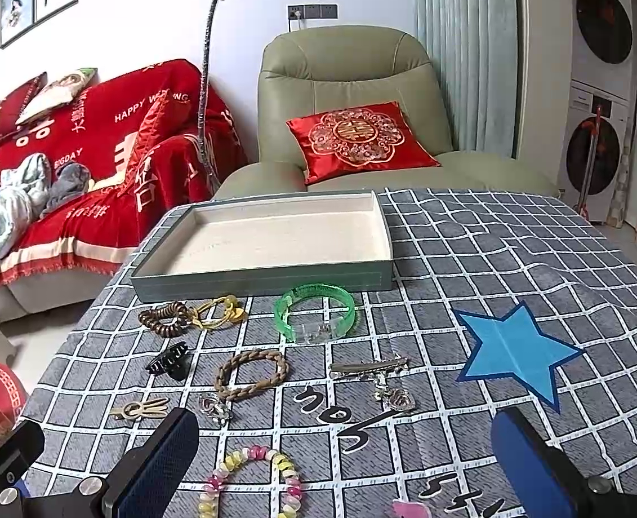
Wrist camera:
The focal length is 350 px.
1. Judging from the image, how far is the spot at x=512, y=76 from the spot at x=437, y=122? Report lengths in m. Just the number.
0.387
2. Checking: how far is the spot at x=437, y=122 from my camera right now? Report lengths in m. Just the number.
1.322
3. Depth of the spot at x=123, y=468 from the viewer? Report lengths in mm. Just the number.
65
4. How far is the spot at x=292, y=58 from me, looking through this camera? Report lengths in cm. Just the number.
125.8
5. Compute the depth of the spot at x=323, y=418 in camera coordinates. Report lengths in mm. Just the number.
224
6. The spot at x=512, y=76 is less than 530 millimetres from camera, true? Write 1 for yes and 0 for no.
0
